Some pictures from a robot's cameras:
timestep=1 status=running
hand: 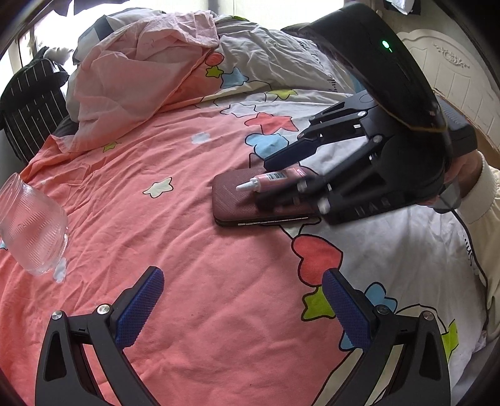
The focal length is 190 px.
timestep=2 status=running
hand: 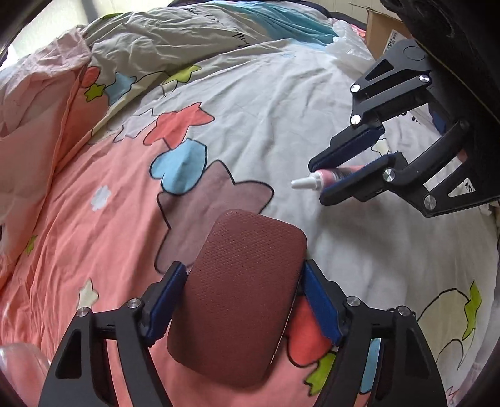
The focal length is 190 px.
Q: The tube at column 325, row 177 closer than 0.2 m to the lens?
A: yes
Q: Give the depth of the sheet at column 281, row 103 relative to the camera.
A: 0.189 m
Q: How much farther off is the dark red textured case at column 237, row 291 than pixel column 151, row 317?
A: 0.034 m
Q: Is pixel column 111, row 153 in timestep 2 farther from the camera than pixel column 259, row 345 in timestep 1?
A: yes
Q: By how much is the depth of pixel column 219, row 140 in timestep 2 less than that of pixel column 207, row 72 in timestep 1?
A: 0.144 m
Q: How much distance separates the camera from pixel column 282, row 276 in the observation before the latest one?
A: 0.141 m
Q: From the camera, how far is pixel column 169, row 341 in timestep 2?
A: 0.090 m
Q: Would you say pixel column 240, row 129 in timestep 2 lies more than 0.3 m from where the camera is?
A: no
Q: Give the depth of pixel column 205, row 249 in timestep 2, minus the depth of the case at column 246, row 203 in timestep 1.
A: -0.055 m
